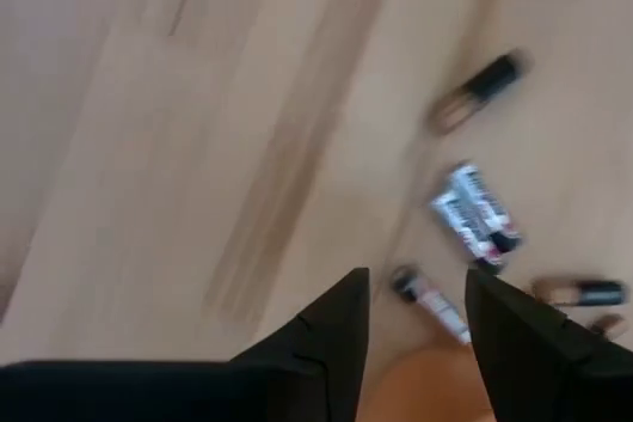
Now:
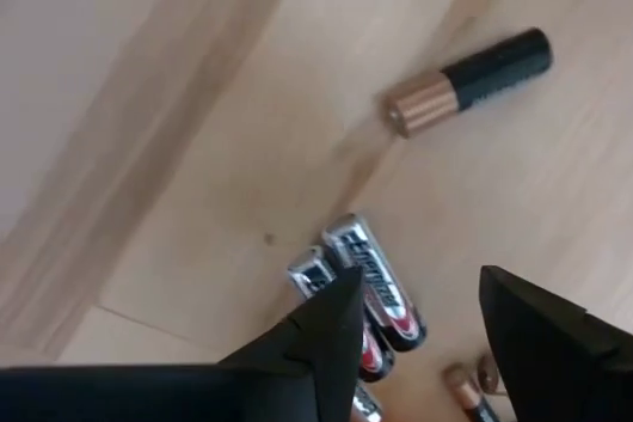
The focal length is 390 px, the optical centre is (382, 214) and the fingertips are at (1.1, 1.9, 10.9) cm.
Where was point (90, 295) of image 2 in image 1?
[272, 279]
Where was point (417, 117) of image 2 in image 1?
[453, 120]
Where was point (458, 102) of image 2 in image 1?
[479, 104]
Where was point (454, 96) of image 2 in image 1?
[476, 100]
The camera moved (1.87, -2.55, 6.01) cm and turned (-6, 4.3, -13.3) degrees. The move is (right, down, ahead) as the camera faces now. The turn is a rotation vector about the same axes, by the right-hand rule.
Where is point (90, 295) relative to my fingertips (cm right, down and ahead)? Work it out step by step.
Same point in image 1: (272, 279)
Lens distortion: small
Corrected for the turn = (272, 279) rotated by (6, -4.3, 13.3) degrees = (233, 208)
Shift in x = 233 - 90 = 143 px
Pixels from centre = 233 - 382 = -149 px
Depth = (focal length * move right - pixels from centre * move ahead) / shift = (390 * 1.87 - (-149) * 6.01) / 143 = (729.3 - (-895.49)) / 143 = 1624.79 / 143 = 11.4 cm
Right of the camera ~ -8.7 cm
Down from the camera ~ 2.4 cm
Offset = (right, down, depth) - fingertips = (-8.7, 2.4, 11.4) - (1.1, 1.9, 10.9) = (-9.8, 0.5, 0.5) cm
Would closing now pinch that exact spot? no
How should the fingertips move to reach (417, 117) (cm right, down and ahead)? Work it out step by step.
Same point in image 1: (453, 120)
Lens distortion: small
Corrected for the turn = (453, 120) rotated by (6, -4.3, 13.3) degrees = (450, 93)
Shift in x = 450 - 417 = 33 px
Pixels from centre = 450 - 382 = 68 px
Depth = (focal length * move right - pixels from centre * move ahead) / shift = (390 * 1.87 - 68 * 6.01) / 33 = (729.3 - 408.68) / 33 = 320.62 / 33 = 9.7 cm
Right of the camera = (x - centre x) * depth / focal length = (417 - 382) * 9.7 / 390 = 0.9 cm
Down from the camera = (y - centre y) * depth / focal length = (117 - 214) * 9.7 / 390 = -2.4 cm
Offset = (right, down, depth) - fingertips = (0.9, -2.4, 9.7) - (1.1, 1.9, 10.9) = (-0.2, -4.3, -1.2) cm
Would closing now pinch that exact spot? no
